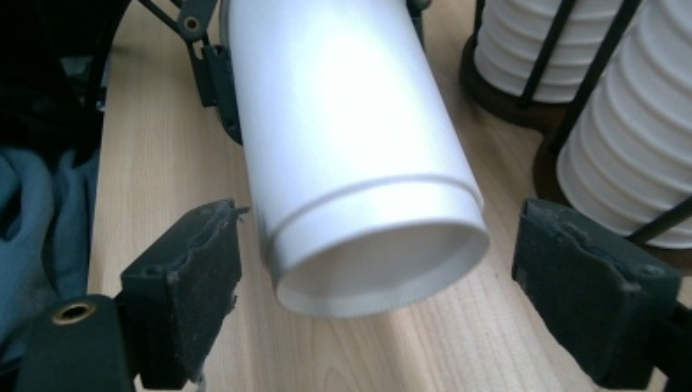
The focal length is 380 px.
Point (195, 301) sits 2.8 inches from the camera.
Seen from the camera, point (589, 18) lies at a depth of 7.2 inches.
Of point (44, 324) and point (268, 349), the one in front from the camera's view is point (44, 324).
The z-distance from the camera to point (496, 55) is 9.2 inches.
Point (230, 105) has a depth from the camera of 5.8 inches.
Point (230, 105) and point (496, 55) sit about 6.6 inches from each other.
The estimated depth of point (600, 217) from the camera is 7.4 inches.
